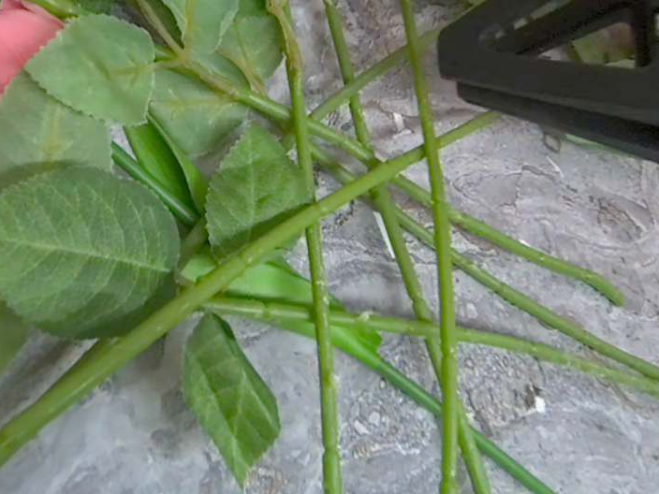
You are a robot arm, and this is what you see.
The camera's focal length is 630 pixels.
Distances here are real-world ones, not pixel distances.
The segment joining point (344,339) and point (491,348) has a length of 7.9 centimeters.
The estimated depth of point (22,71) from the camera is 15.2 centimeters.
From the lens, point (330,34) is about 25.2 centimeters away.
Relative to the camera, point (18,224) sits at a depth of 13.8 centimeters.
Relative to the camera, point (425,215) sits at a depth of 26.8 centimeters.
In this image, the depth of point (491,348) is roughly 27.1 centimeters.
